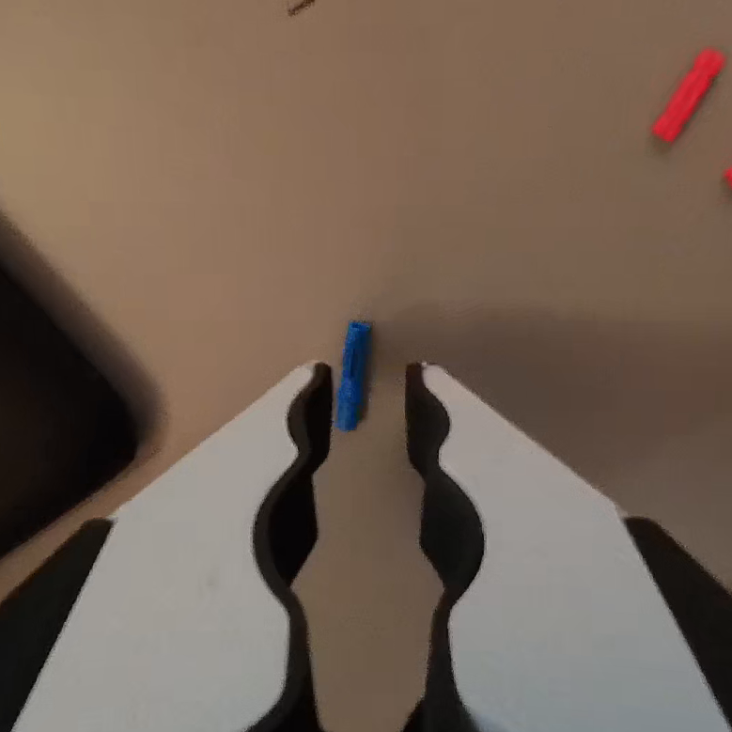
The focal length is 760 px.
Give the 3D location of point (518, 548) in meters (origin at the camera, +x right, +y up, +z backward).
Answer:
(0.018, -0.022, -0.088)

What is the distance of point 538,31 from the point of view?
14.2 centimetres

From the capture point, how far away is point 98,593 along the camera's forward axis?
82mm

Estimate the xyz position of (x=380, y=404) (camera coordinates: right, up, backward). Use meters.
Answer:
(0.003, -0.010, -0.170)

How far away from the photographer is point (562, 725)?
0.066 metres

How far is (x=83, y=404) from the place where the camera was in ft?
0.521

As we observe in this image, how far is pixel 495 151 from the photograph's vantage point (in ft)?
0.492

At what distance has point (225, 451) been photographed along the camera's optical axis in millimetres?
107

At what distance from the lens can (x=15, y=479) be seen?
15.8cm

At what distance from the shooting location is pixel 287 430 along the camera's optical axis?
0.367ft

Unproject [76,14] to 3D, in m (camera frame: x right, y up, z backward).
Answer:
(-0.052, 0.062, -0.145)

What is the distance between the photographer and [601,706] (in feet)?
0.223
